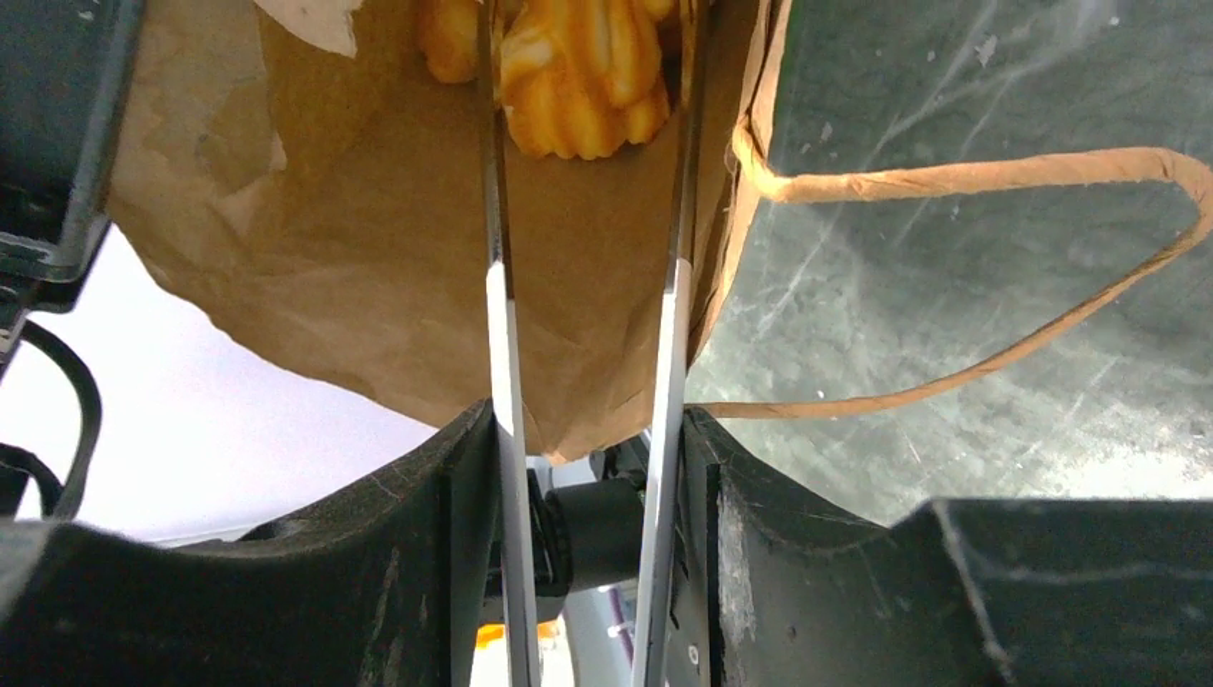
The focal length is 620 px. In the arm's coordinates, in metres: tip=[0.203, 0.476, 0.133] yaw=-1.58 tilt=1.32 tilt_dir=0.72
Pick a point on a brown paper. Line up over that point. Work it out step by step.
Brown paper: pixel (372, 258)
Going straight down, the gripper lands at: (953, 393)
Offset right in the picture: about -0.083 m
Offset up in the picture: about 0.042 m
Picture right, in the arm's axes = (cos(yaw), sin(yaw)) = (cos(-1.58), sin(-1.58)) = (-0.009, -1.000)
Picture up, in the arm's axes = (-sin(yaw), cos(yaw)) = (1.000, -0.009)
Move = offset right * picture right + offset up * picture up = -0.083 * (-0.009, -1.000) + 0.042 * (1.000, -0.009) = (0.043, 0.083) m
Target = tip + move = (0.203, 0.476) + (0.043, 0.083) = (0.246, 0.559) m
Distance to move = sqrt(0.043^2 + 0.083^2) = 0.093 m
Lined up before moving (within 0.02 m)? 0.093 >= 0.02, so no
